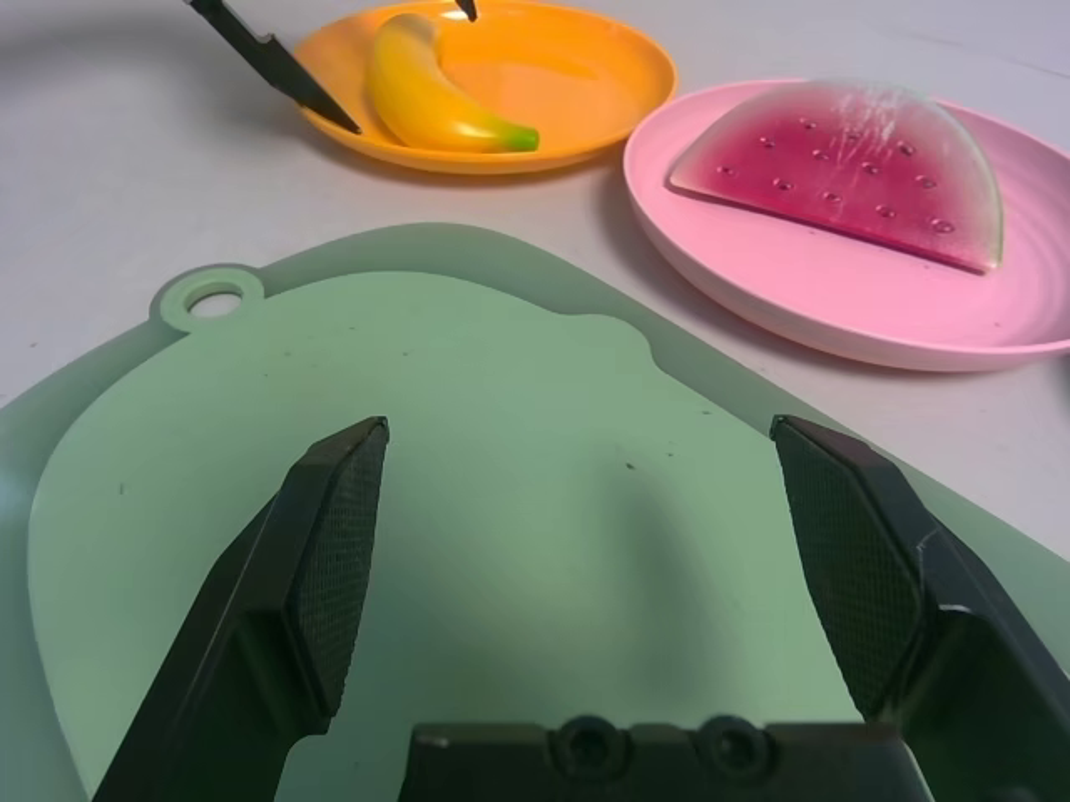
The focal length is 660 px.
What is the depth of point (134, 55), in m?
0.397
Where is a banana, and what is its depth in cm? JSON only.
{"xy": [418, 101], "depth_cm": 30.5}
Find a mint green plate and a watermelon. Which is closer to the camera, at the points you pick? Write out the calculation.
Mint green plate: pixel (585, 547), depth ≈ 17.3 cm
Watermelon: pixel (871, 162), depth ≈ 26.9 cm
Compare the depths: 17.3 < 26.9
Closer to the camera: mint green plate
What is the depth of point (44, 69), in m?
0.382
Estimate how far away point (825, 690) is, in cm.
15.0
